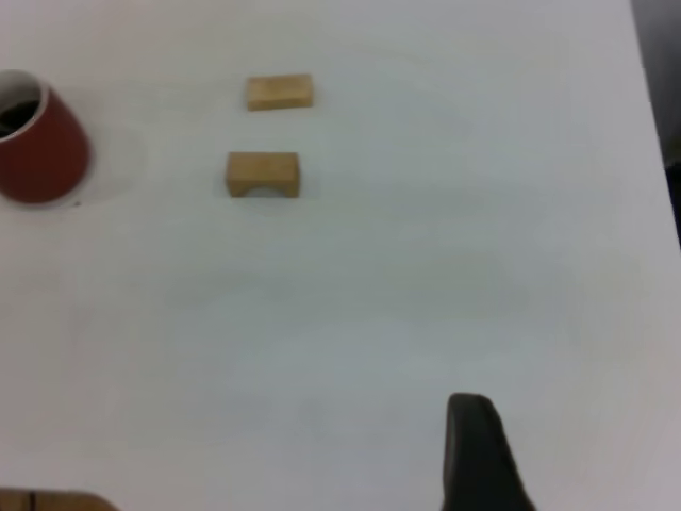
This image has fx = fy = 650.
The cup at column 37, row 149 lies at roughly 54.1 cm from the camera.
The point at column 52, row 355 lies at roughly 52.0 cm from the camera.
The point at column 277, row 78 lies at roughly 63.8 cm from the camera.
